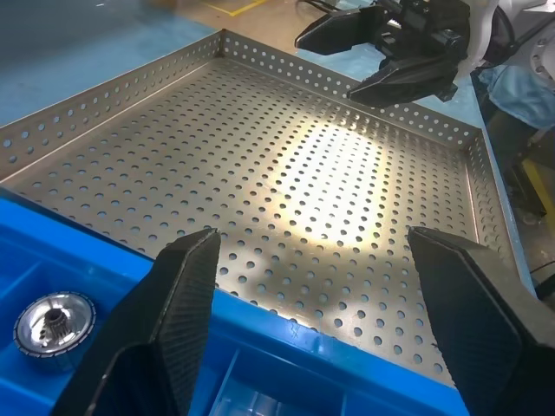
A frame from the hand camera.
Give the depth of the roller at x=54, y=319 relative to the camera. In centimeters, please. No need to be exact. around 17 cm
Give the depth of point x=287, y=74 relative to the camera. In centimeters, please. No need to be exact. around 50 cm
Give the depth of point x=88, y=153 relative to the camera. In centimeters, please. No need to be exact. around 29 cm
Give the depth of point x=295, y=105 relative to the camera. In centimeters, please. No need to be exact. around 45 cm
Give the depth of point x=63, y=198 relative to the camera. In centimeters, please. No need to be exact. around 25 cm
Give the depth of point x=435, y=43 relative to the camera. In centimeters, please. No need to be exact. around 23 cm
